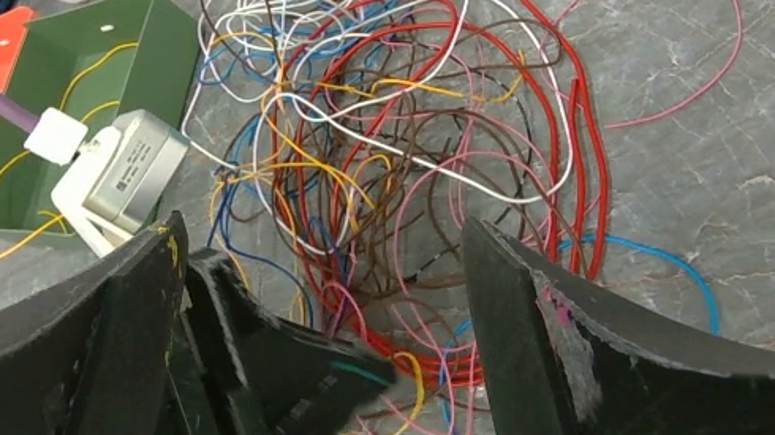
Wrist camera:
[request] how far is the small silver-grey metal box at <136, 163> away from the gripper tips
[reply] approx. 10.4 cm
